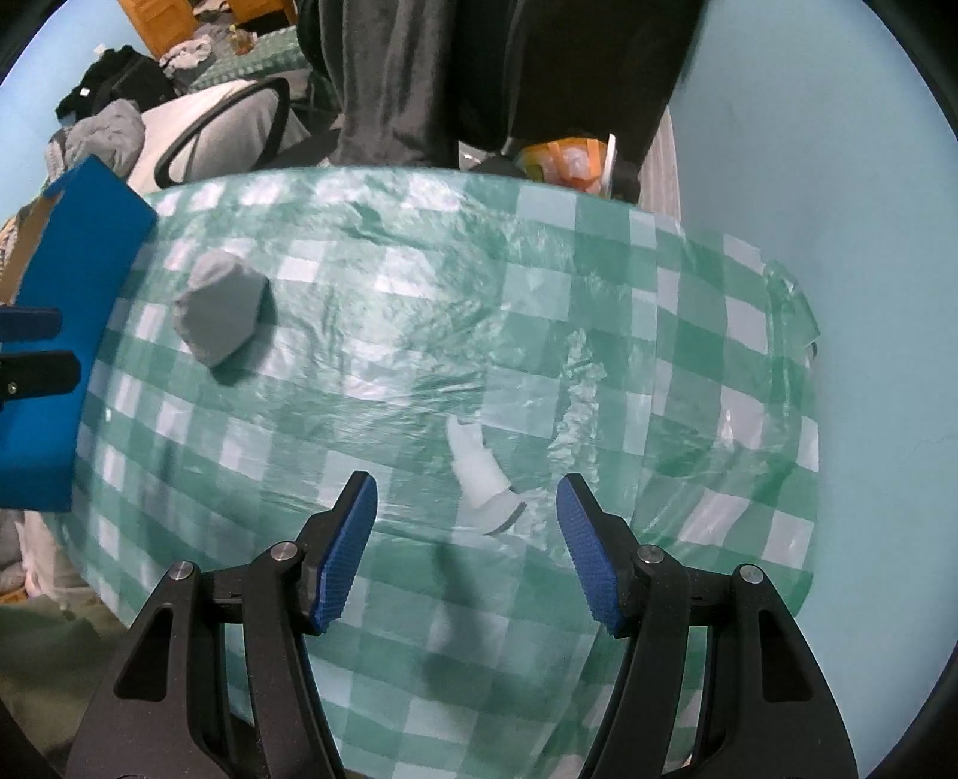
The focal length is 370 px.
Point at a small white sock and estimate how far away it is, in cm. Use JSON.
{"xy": [482, 476], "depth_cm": 15.6}
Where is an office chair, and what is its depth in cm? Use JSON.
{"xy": [222, 132], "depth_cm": 71.3}
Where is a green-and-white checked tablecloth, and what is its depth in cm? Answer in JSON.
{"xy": [539, 270], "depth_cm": 19.0}
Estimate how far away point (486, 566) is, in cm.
15.8
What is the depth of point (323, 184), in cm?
21.9
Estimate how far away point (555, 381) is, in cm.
17.6
